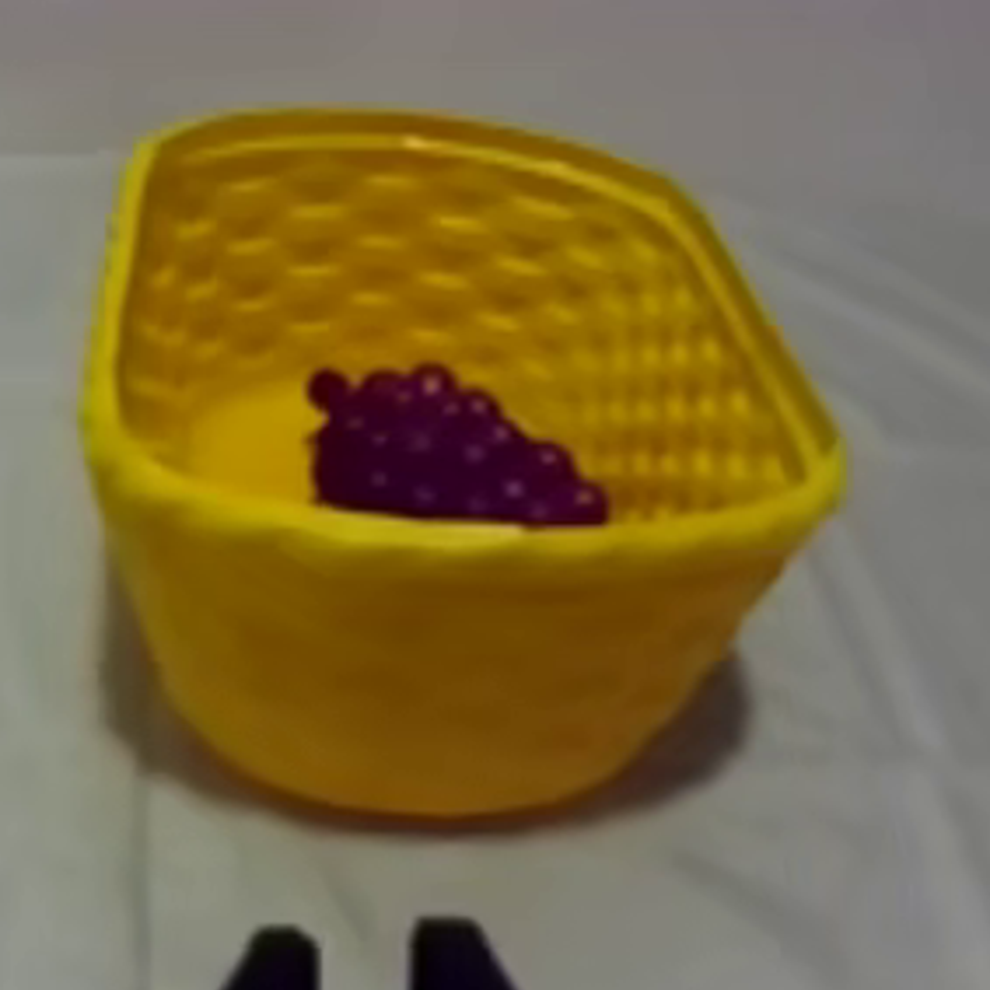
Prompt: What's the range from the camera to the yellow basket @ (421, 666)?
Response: Roughly 0.283 m.

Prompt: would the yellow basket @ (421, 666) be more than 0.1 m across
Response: Yes.

